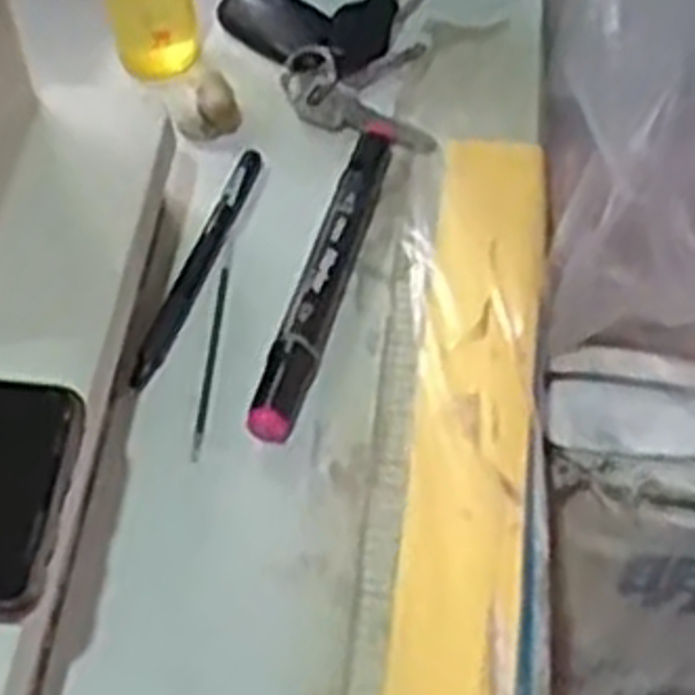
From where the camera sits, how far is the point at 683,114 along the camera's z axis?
56.2 cm

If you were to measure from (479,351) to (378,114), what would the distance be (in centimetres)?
12.4

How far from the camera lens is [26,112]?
1.710ft

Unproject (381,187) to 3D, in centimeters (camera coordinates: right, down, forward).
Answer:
(1.4, -6.5, 57.6)

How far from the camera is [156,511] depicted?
494 millimetres

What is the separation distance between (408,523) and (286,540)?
42 millimetres

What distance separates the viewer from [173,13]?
0.59m

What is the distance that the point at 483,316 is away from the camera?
0.54 metres

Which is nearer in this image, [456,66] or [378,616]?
[378,616]

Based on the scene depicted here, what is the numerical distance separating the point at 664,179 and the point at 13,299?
25.1 centimetres

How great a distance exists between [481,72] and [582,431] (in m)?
0.16

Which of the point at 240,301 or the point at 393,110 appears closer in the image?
the point at 240,301

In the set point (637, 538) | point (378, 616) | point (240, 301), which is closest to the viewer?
point (378, 616)

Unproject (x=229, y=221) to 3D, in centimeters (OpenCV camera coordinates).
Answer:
(-4.8, -5.1, 56.9)

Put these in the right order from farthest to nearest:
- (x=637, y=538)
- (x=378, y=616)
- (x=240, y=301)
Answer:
(x=637, y=538), (x=240, y=301), (x=378, y=616)

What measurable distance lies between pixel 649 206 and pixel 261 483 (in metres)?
0.18

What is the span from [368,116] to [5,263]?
180 millimetres

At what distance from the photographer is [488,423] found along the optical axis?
0.51 meters

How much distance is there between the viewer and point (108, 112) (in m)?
0.53

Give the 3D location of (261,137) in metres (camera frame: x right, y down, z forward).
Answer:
(-0.036, -0.089, 0.593)

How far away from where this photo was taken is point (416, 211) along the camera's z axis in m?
0.57

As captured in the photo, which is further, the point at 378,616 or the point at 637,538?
the point at 637,538

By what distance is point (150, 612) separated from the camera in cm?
47.4
